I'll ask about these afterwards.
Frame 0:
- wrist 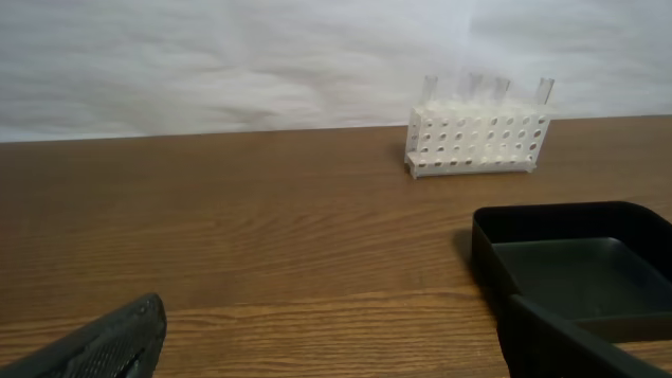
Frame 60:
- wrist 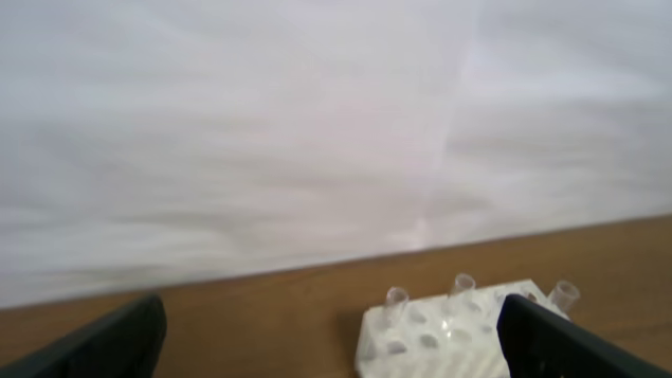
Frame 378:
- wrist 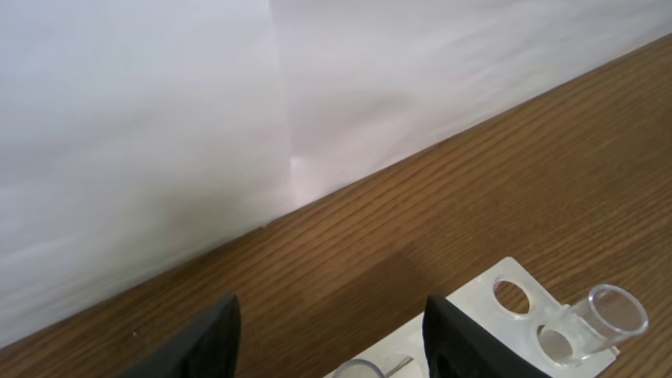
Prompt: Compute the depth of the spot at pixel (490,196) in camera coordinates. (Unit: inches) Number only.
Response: 12.0

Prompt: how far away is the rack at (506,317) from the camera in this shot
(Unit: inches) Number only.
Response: 5.7

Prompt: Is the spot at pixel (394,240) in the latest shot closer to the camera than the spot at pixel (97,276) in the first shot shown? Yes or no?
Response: yes

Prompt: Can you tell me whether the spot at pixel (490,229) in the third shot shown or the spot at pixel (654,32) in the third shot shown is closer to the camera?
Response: spot at pixel (490,229) in the third shot shown

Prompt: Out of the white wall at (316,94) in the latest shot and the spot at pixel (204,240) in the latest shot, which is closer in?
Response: white wall at (316,94) in the latest shot

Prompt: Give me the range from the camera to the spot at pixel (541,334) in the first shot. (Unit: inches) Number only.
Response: 3.0

